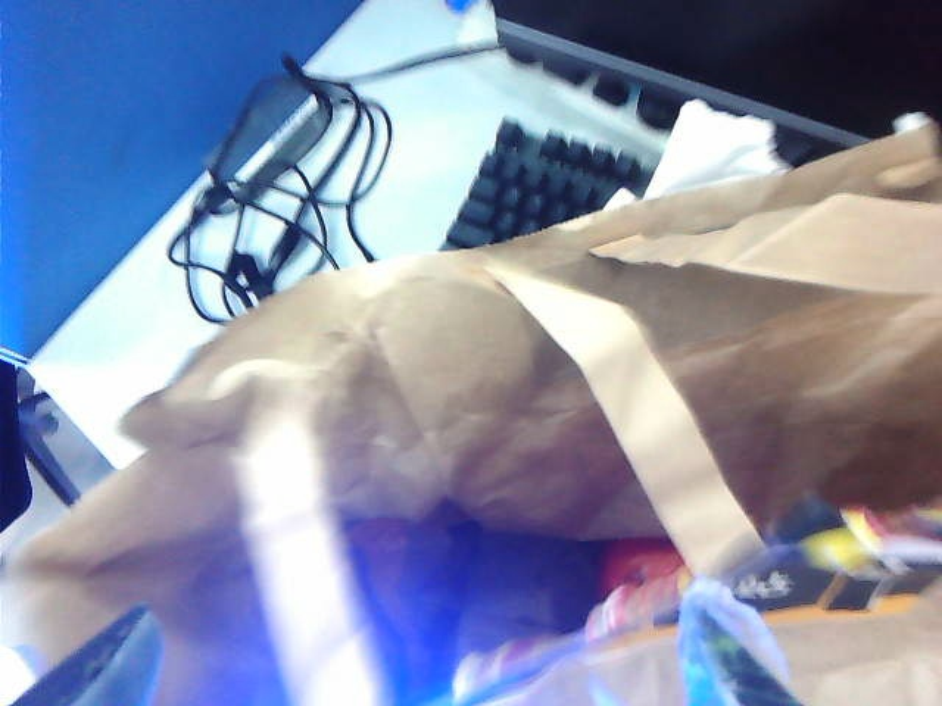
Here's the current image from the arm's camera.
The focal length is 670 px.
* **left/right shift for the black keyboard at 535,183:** right: 4.1 cm
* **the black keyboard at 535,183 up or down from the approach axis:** down
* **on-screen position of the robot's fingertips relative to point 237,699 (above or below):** above
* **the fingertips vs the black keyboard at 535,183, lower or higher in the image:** lower
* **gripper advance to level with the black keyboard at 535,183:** 42.9 cm
